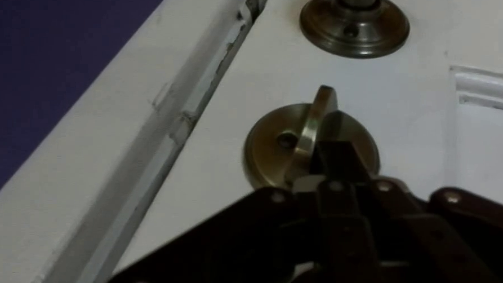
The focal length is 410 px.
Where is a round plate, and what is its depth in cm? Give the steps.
Location: (364, 33)
Edges: (299, 18), (409, 32)
Size in the image = sqrt((409 - 299)^2 + (32 - 18)^2) = 111 px
Actual size ≈ 6.8 cm
Depth = focal length * actual size / size in the image = 410 * 6.8 / 111 = 25.1 cm
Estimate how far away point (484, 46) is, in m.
0.26
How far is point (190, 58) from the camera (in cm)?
21.6
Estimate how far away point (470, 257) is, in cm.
8.9
